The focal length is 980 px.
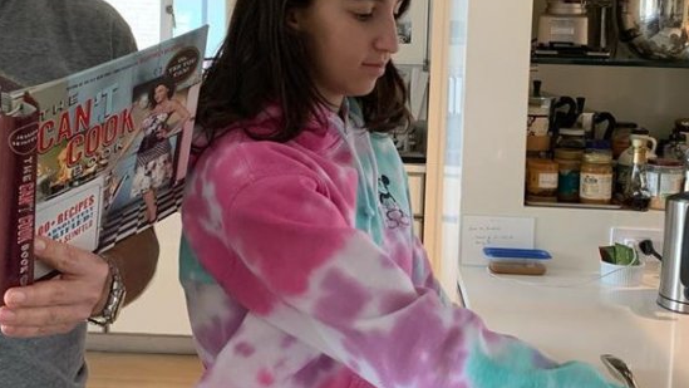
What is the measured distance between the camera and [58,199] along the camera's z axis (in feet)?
2.83

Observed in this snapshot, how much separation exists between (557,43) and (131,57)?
135 cm

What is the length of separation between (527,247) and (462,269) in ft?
0.53

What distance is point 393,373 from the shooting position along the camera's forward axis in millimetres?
887

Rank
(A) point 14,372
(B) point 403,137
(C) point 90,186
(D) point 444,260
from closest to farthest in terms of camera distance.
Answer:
1. (C) point 90,186
2. (A) point 14,372
3. (D) point 444,260
4. (B) point 403,137

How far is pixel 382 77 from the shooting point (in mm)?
1266

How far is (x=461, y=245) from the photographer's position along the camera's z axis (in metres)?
2.06

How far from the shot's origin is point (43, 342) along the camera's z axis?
1088 mm

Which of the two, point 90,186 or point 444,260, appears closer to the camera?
point 90,186

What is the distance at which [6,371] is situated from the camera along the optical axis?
1.06 meters

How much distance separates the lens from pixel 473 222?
206cm

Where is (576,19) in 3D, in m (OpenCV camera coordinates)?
(0.49, -0.37, 2.03)

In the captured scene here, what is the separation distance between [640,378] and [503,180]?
738mm

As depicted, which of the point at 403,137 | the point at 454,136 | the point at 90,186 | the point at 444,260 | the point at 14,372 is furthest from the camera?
the point at 403,137

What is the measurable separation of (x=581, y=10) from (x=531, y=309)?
2.27 ft

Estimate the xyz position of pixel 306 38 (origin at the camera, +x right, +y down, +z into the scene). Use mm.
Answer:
(-42, -172, 1075)

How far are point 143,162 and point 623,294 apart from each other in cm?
117

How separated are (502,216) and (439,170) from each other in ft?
3.69

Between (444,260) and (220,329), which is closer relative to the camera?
(220,329)

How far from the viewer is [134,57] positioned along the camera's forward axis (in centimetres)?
87

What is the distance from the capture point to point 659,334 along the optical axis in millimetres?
1595

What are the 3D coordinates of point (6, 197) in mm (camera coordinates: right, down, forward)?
(-272, 3, 798)
